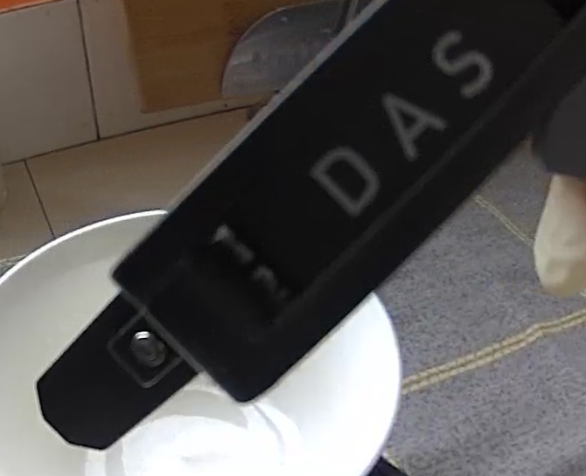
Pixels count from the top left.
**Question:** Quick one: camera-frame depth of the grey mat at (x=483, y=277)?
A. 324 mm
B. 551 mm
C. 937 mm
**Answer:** A. 324 mm

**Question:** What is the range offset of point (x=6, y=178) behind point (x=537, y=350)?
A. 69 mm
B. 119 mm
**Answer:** B. 119 mm

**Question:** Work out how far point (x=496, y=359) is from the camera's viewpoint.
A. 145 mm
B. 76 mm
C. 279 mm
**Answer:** C. 279 mm

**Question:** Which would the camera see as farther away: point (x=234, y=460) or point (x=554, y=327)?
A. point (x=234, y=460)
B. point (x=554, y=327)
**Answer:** B. point (x=554, y=327)

